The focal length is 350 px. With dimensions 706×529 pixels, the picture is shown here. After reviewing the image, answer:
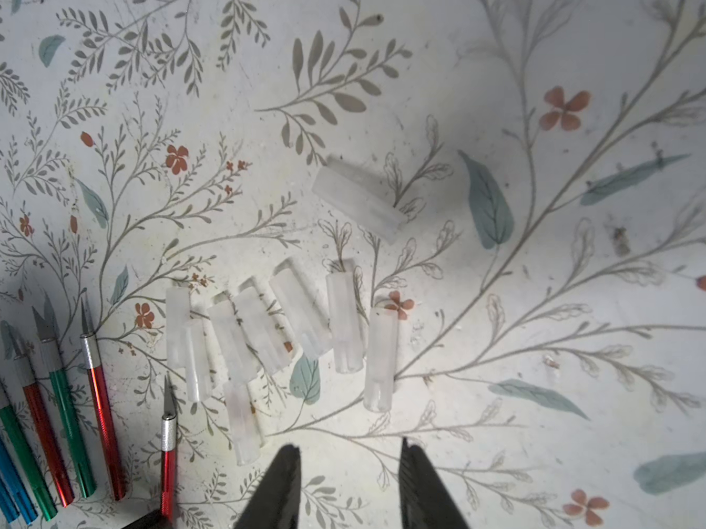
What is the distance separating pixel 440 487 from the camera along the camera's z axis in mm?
76

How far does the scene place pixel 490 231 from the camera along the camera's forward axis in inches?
5.16

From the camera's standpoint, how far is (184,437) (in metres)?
0.217

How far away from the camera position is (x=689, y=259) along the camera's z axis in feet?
0.366

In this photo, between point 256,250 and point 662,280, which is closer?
point 662,280

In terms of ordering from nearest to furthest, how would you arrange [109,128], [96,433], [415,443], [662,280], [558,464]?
[662,280]
[558,464]
[415,443]
[109,128]
[96,433]

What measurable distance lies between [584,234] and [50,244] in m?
0.290

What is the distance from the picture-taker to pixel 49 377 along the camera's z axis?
257mm

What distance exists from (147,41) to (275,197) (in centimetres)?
9.4

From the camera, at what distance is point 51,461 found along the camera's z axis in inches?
10.50

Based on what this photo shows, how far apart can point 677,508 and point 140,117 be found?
0.275 m

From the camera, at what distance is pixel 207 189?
17.3 centimetres

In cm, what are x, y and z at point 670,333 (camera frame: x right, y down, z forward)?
(10.6, 2.1, 11.7)

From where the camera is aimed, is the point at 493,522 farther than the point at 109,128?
No

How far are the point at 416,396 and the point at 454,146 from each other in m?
0.098

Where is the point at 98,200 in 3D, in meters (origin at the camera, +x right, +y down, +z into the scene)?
(-0.145, -0.034, 0.201)

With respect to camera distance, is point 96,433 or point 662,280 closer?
point 662,280

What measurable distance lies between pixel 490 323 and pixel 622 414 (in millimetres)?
53

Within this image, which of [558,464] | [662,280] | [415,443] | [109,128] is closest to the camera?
[662,280]

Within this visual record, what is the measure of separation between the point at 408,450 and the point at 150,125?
0.596 feet

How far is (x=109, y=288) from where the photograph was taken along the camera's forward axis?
0.213 metres

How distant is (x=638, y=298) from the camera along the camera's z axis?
0.389 ft

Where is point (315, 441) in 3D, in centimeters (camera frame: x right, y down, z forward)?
(-2.0, 8.5, 18.1)
